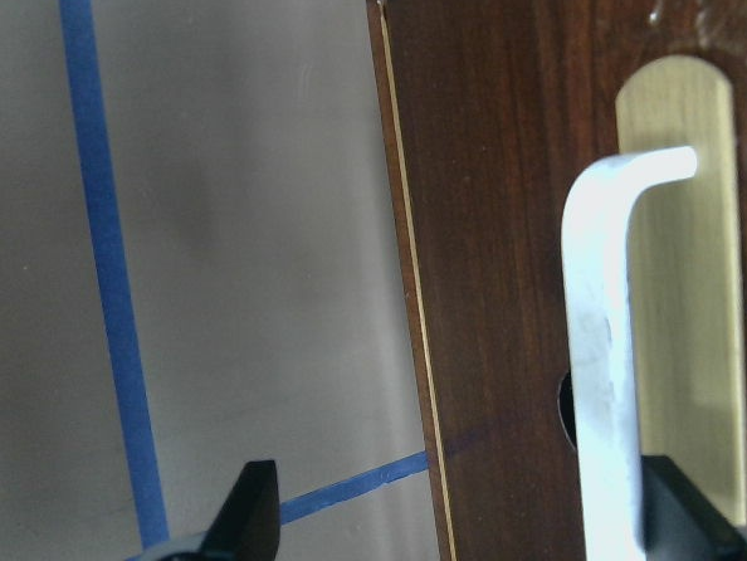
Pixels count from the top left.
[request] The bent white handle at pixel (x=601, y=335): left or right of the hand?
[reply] Right
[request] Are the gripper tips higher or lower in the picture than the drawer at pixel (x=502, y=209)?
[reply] Lower
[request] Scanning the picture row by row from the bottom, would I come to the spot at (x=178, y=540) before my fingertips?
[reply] Yes
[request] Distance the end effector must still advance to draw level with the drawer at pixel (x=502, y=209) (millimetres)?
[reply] 55 millimetres
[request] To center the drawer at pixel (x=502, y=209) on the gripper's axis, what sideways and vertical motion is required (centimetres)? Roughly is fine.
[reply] 2 centimetres right; 7 centimetres up
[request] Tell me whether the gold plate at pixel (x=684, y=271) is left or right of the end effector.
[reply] Right
